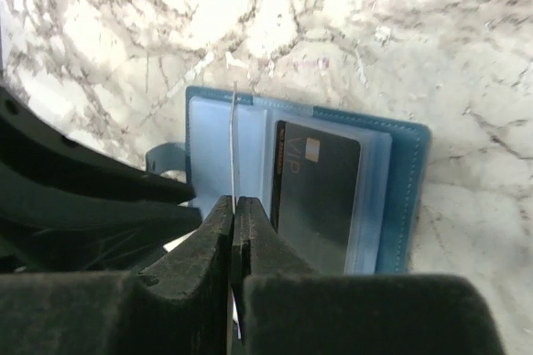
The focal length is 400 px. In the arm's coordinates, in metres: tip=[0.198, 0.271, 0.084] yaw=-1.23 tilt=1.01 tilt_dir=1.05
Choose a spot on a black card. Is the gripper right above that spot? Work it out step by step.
Black card: pixel (318, 155)
Spot straight below the gripper: (330, 178)
Gap right in the image ≈ -0.008 m
Gap up in the image ≈ 0.010 m
Image right, in the arm's axes = (cos(yaw), sin(yaw)) = (cos(-1.23), sin(-1.23)) = (0.334, -0.942)
Image up, in the arm's axes = (-sin(yaw), cos(yaw)) = (0.942, 0.334)
Move = gap right * image right + gap up * image up = -0.008 * (0.334, -0.942) + 0.010 * (0.942, 0.334) = (0.007, 0.011) m
Goal = tip + move = (0.198, 0.271) + (0.007, 0.011) = (0.205, 0.282) m
Distance to move = sqrt(0.007^2 + 0.011^2) = 0.013 m
Lined up (within 0.02 m)? 0.013 < 0.02, so yes
